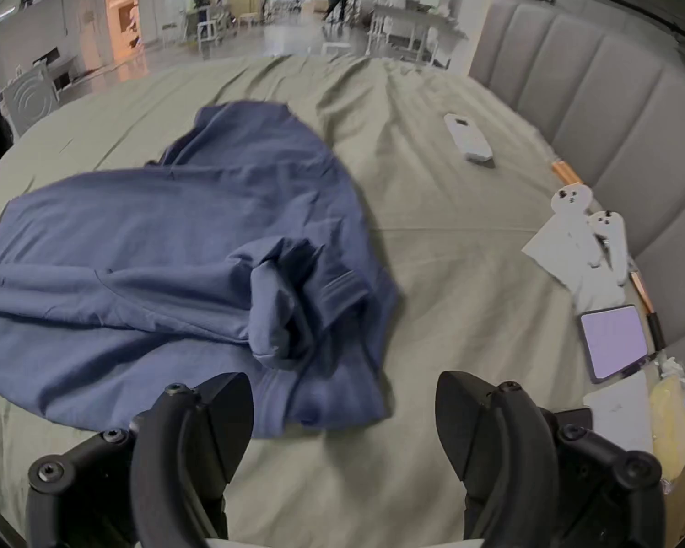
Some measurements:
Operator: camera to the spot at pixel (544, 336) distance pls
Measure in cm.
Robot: 18.5 cm.
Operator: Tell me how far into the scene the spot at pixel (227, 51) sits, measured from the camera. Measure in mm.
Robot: 2518 mm.
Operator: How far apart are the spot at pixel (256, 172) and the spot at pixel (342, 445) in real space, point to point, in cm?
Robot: 24.9 cm.
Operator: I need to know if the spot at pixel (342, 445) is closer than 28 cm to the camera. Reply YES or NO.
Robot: YES.
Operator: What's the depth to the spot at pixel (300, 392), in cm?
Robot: 14.8 cm.
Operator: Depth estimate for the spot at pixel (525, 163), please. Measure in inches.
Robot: 13.7 in.
